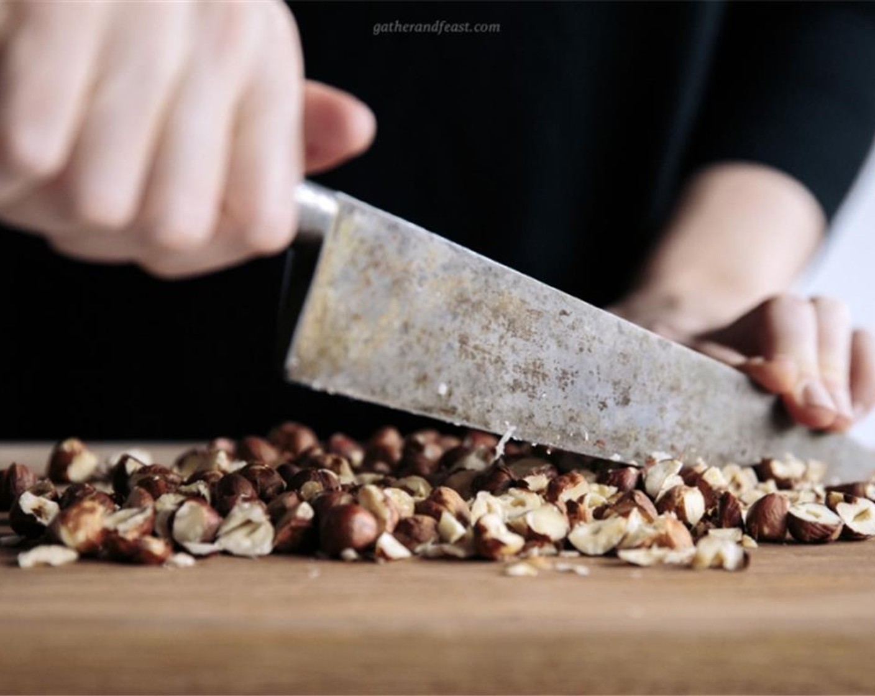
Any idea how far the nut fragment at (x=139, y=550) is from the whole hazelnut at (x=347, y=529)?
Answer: 5.1 cm
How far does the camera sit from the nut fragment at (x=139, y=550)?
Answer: 41.6 cm
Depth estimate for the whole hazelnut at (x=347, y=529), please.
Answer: 42.2 cm
